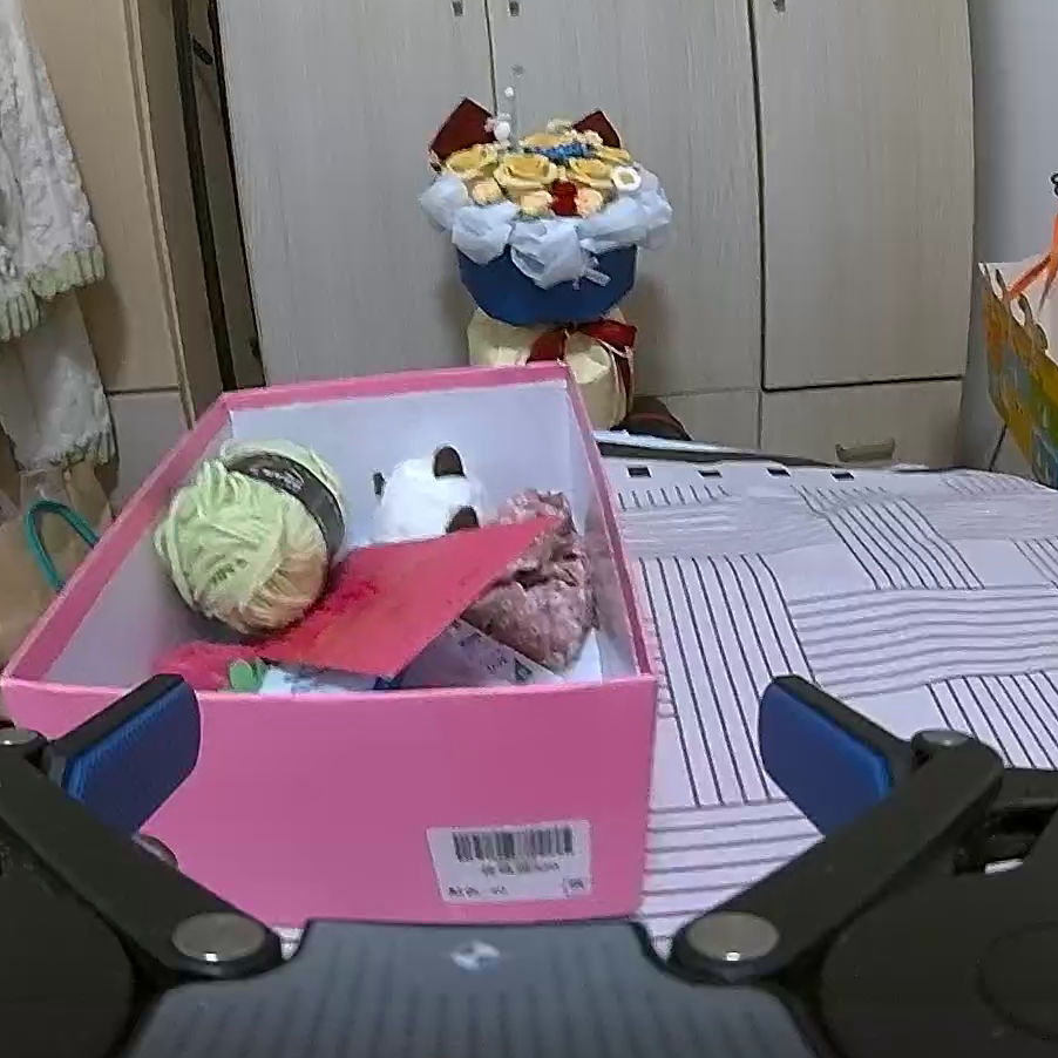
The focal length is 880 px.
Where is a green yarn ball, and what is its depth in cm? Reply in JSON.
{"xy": [248, 556], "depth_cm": 37.4}
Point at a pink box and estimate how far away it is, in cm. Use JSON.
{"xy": [313, 806], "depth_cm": 25.0}
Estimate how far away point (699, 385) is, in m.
1.211
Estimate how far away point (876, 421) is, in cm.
122.8
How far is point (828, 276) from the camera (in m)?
1.141
